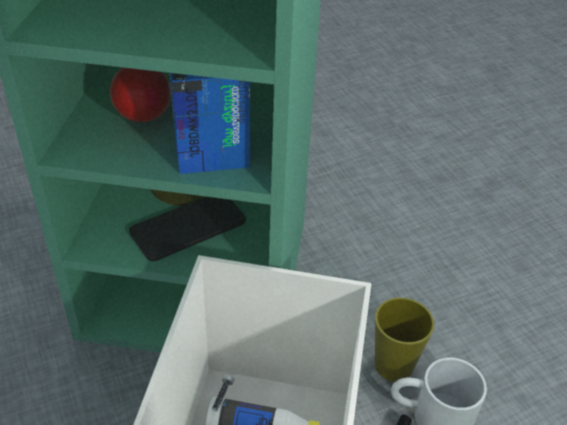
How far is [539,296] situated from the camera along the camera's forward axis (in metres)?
1.082

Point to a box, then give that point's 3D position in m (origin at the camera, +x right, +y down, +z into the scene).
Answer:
(211, 122), at (-0.075, -0.093, 0.734)

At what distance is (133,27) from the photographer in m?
0.700

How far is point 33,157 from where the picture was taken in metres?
0.768

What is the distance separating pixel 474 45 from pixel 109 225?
41.51 inches

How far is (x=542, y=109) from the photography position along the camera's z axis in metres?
1.454

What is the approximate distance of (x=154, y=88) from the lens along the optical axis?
31.55 inches

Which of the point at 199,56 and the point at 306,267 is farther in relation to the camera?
the point at 306,267

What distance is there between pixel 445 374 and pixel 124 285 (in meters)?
0.475

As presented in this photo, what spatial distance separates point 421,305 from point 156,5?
1.638ft

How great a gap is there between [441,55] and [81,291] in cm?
100.8

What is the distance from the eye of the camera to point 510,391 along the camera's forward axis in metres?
0.955

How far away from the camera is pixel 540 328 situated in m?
1.035

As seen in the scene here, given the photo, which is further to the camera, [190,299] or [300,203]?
[300,203]

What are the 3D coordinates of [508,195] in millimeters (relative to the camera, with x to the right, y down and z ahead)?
(398, -31, 1252)

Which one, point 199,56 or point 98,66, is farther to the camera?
point 98,66

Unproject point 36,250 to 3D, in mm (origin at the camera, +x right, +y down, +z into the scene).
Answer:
(-388, 59, 1116)

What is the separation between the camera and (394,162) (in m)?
1.309

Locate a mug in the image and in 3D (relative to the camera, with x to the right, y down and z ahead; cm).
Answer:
[449, 389], at (21.9, 23.3, 93.5)
